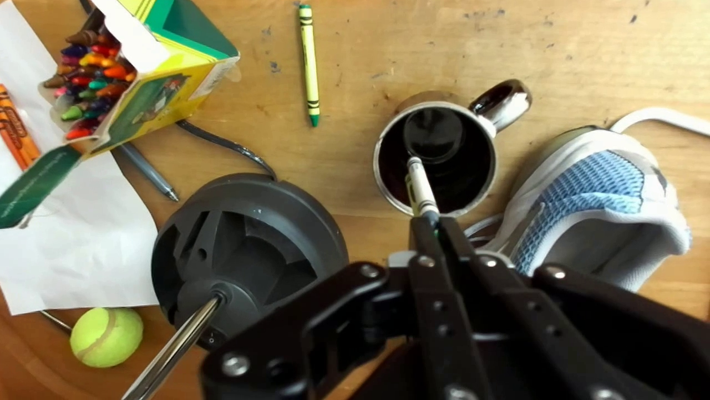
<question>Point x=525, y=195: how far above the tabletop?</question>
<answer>3.0 centimeters</answer>
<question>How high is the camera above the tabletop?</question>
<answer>32.3 centimeters</answer>
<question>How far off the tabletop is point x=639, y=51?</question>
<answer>0.0 centimeters</answer>
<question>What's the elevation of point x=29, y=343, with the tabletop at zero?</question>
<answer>0.0 centimeters</answer>
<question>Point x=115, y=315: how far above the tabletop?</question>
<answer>2.9 centimeters</answer>
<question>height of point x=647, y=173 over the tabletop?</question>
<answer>8.1 centimeters</answer>
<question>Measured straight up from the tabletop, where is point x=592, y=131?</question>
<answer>2.6 centimeters</answer>
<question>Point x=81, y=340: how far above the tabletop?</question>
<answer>5.3 centimeters</answer>
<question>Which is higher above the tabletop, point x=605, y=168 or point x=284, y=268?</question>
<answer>point x=605, y=168</answer>
